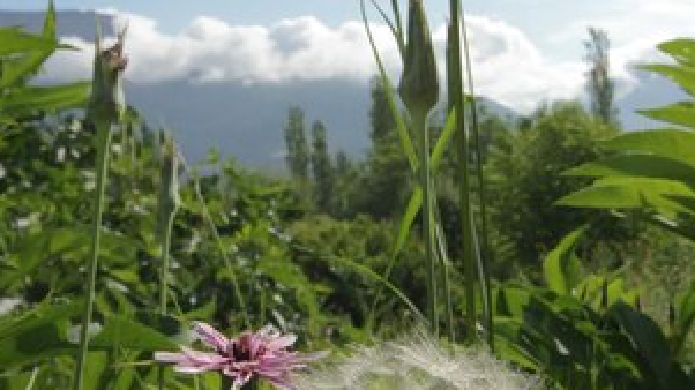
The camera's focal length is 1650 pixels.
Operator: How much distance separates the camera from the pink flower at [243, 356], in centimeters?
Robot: Roughly 39.8 centimetres.
